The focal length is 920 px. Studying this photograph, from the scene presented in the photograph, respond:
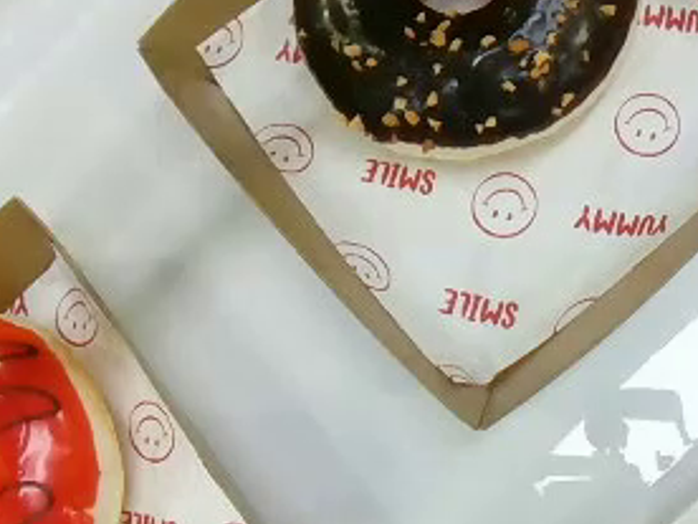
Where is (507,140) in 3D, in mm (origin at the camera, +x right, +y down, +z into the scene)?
(41, -31, 234)

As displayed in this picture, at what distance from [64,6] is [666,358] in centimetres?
20.8

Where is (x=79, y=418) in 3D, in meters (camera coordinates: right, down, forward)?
(-0.070, 0.041, 0.230)

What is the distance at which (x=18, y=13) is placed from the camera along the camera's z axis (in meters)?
0.274

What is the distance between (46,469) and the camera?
22.7 cm

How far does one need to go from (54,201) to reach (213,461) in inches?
3.62

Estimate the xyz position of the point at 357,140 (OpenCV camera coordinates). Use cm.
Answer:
(0.2, -3.3, 24.9)

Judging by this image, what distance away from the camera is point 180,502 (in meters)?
0.239

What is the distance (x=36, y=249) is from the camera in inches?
10.07

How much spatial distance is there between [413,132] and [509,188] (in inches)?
1.17

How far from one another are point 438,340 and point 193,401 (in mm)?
69

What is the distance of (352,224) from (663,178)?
0.277ft

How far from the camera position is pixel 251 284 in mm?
249

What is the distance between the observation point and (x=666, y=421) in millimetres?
221

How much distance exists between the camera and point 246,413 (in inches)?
9.56

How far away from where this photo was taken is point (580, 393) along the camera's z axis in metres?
0.228

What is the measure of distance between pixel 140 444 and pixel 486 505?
0.094 meters

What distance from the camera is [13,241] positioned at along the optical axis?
0.250 metres
